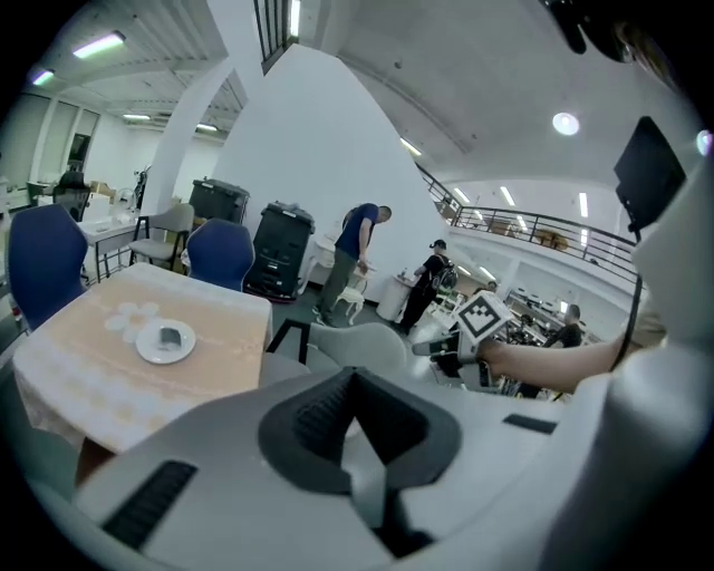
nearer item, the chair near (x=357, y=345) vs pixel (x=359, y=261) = The chair near (x=357, y=345).
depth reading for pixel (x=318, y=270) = 253 centimeters.
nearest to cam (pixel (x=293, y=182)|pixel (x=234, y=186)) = Pixel (x=234, y=186).
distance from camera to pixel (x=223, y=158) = 160 centimeters.
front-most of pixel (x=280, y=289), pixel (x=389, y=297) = Pixel (x=280, y=289).
